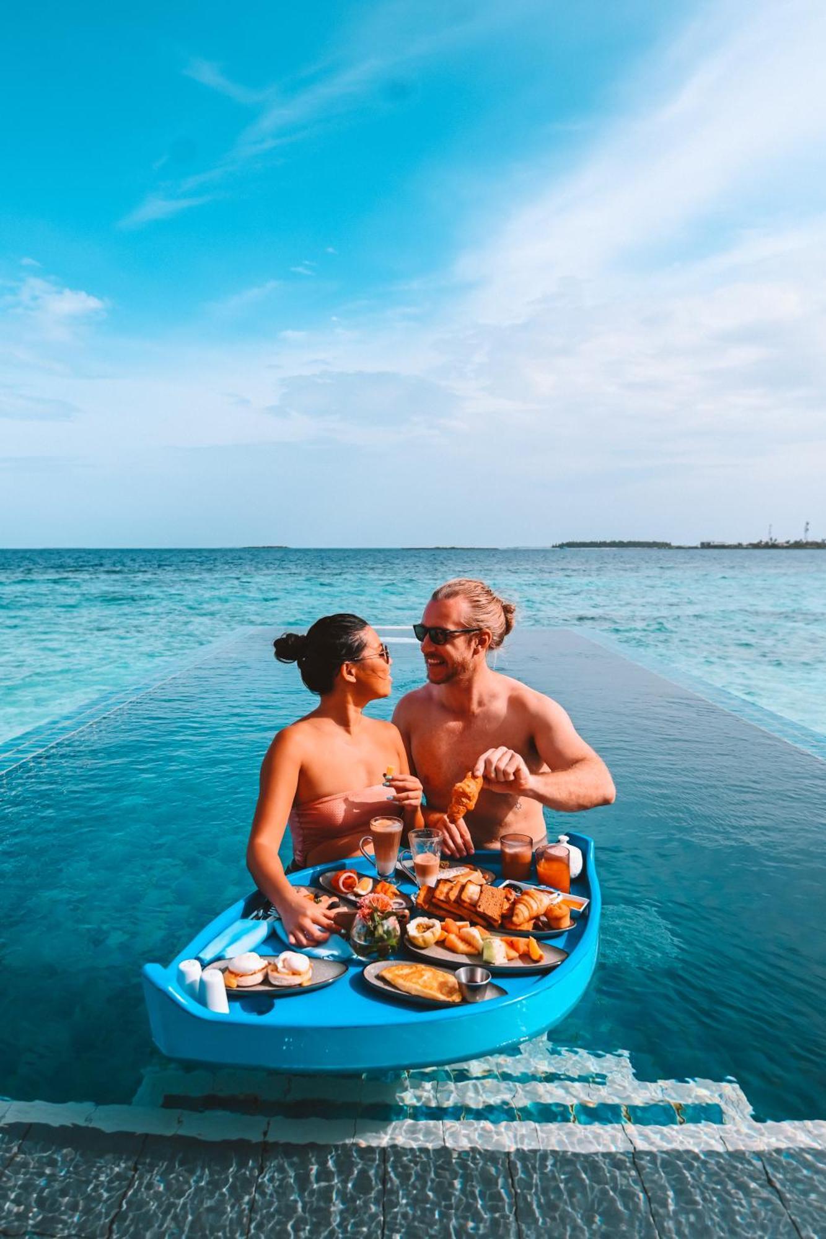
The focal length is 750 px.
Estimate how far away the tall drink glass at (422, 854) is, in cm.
270.3
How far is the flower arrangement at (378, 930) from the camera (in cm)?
235.0
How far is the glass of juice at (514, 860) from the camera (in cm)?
287.7
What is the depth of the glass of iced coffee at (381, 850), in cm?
279.9
